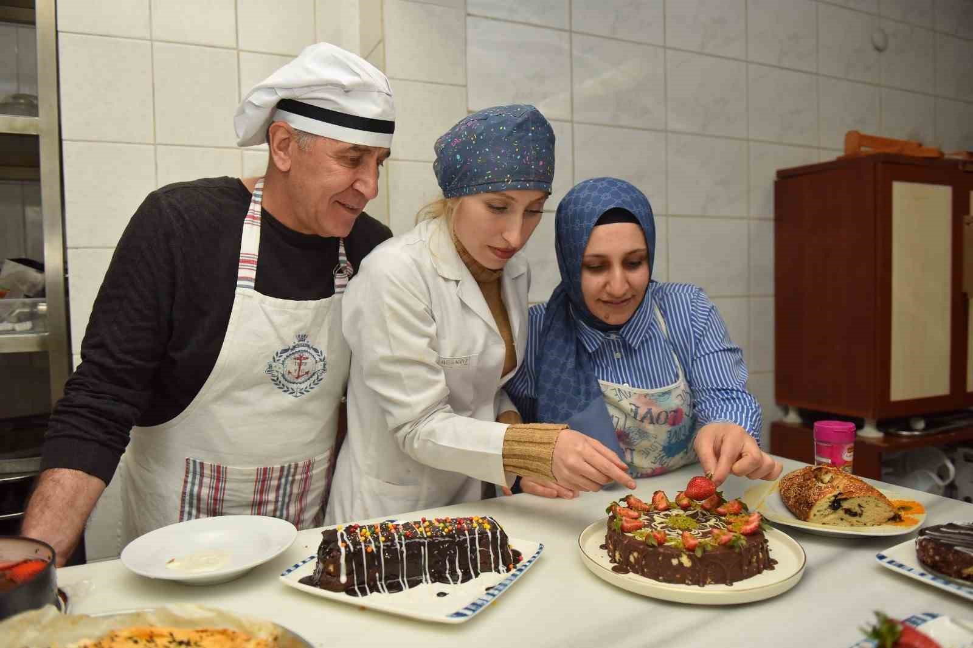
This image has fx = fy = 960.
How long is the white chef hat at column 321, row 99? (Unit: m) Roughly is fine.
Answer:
0.26 meters.
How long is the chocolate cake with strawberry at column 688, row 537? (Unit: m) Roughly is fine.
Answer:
0.21 meters.
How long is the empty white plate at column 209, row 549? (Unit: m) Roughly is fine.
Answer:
0.24 meters.
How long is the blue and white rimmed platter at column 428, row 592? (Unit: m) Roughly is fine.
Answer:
0.30 meters.
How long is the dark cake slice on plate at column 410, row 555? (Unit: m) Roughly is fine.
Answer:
0.28 meters.
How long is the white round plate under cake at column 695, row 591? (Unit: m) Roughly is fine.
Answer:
0.27 meters.
